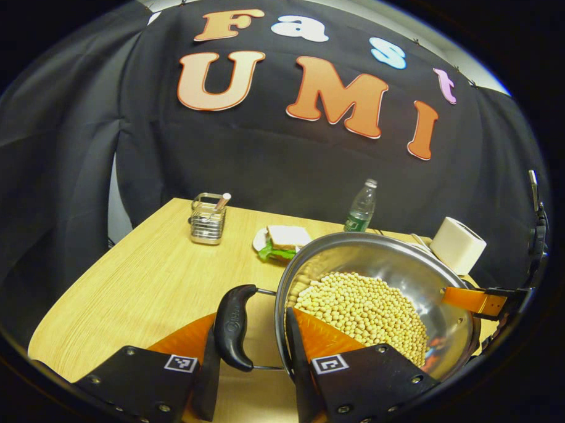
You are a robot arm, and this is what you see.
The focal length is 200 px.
What's the depth to the spot at pixel (176, 291)?
A: 167 mm B: 260 mm
B
Distance from the spot at pixel (382, 209) to the spot at pixel (325, 144)?
A: 1033 mm B: 372 mm C: 620 mm
B
Does the spot at pixel (217, 85) lie farther from the camera than the spot at pixel (272, 258)?
A: Yes B: No
A
Give me the depth of the spot at pixel (232, 148).
A: 356 mm B: 1146 mm C: 639 mm
C
how far away is the spot at pixel (176, 291) from the spot at pixel (217, 85)
A: 335 mm B: 715 mm C: 3263 mm D: 1528 mm
B
